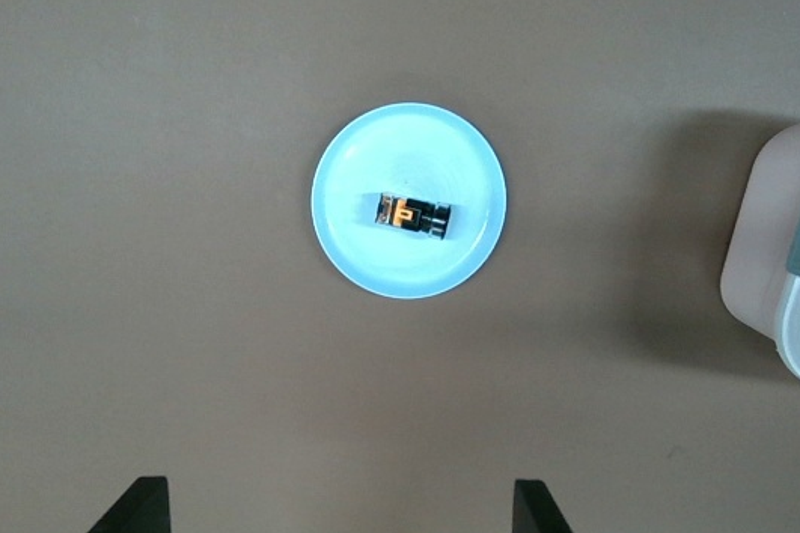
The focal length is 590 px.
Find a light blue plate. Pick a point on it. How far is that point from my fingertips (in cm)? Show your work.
Where the fingertips would meet: pixel (341, 511), depth ≈ 16.4 cm
Light blue plate: pixel (406, 149), depth ≈ 56.1 cm
Ahead = object depth − fingertip depth = 56.1 − 16.4 = 39.7 cm
Right of the fingertips ≈ 3.7 cm
Down from the fingertips ≈ -19.8 cm
Distance = √(ahead² + right² + down²) = √(39.7² + 3.7² + (-19.8)²) = 44.5 cm
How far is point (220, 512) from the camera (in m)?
0.657
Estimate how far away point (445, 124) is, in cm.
54.9
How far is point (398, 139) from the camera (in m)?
0.558
